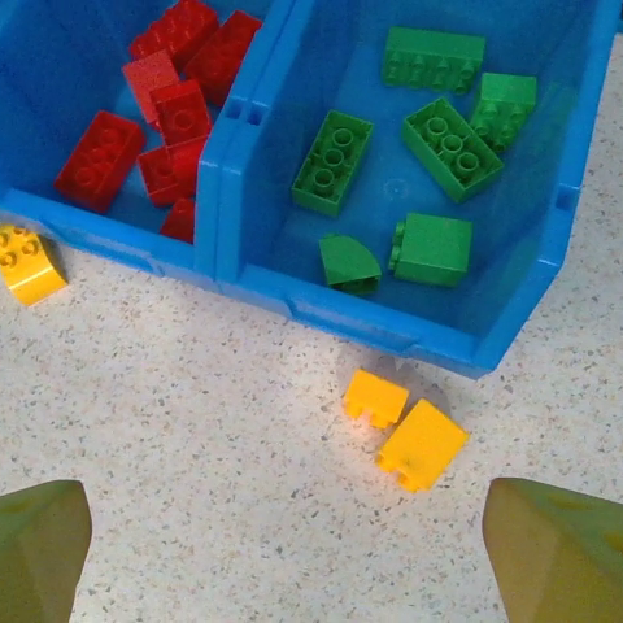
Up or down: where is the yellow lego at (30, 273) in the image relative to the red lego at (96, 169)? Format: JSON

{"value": "down"}

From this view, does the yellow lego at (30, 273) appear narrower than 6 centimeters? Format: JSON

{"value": true}

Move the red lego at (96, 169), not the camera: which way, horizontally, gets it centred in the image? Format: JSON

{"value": "right"}

